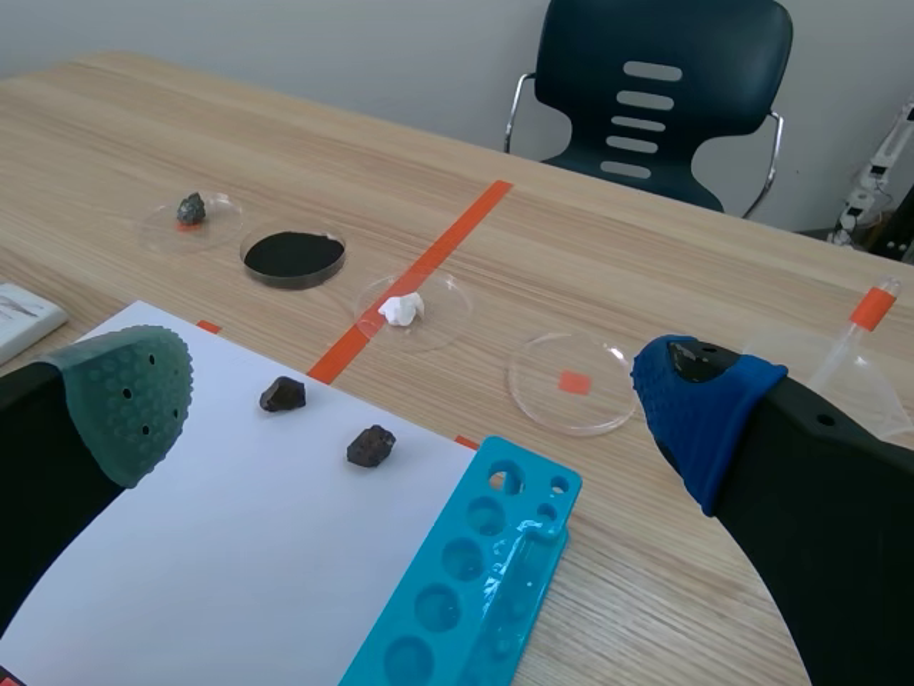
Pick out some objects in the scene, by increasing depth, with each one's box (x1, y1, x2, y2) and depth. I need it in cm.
- blue test tube rack: [340, 437, 581, 686], 21.5 cm
- clear plastic funnel: [743, 277, 914, 439], 29.6 cm
- white paper sheet: [0, 303, 473, 686], 31.8 cm
- dark brown rock: [347, 424, 396, 467], 33.3 cm
- dark brown rock: [260, 376, 306, 412], 35.9 cm
- white plastic device: [0, 283, 69, 364], 39.2 cm
- clear petri dish: [507, 333, 636, 436], 40.1 cm
- white crumpled piece: [378, 293, 424, 327], 42.5 cm
- clear petri dish: [354, 272, 473, 352], 45.2 cm
- black powder dish: [240, 230, 346, 290], 47.8 cm
- dark brown rock: [177, 193, 206, 226], 50.1 cm
- clear petri dish: [136, 192, 243, 254], 50.3 cm
- dark blue chair: [504, 0, 793, 216], 110.2 cm
- white plastic device: [827, 94, 914, 246], 156.9 cm

